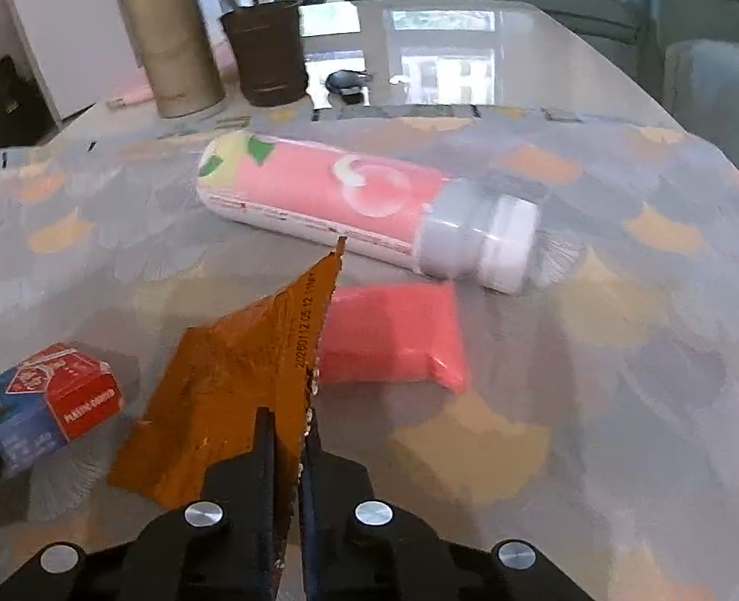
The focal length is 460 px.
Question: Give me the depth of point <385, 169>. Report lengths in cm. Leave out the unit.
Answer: 19.3

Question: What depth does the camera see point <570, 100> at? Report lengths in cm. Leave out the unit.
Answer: 36.6

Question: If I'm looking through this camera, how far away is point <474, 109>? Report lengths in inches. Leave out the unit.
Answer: 13.6

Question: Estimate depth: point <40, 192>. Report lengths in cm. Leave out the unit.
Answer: 31.5

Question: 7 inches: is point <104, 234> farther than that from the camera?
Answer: Yes

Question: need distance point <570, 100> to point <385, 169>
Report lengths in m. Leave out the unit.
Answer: 0.280

